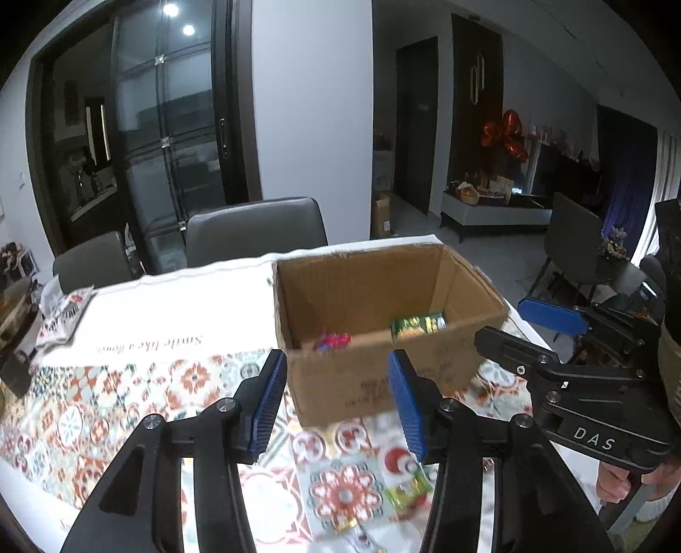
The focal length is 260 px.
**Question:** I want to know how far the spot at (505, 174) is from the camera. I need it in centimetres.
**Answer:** Approximately 216.2 centimetres.

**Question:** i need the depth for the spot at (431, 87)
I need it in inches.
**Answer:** 79.3 inches, roughly.

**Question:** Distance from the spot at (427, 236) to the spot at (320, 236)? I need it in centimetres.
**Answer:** They're about 30.2 centimetres apart.

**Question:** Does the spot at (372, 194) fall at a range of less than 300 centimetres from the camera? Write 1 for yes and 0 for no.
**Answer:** 1

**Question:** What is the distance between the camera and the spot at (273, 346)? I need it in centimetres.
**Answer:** That's 40.0 centimetres.

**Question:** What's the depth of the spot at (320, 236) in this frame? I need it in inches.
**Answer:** Close to 26.8 inches.

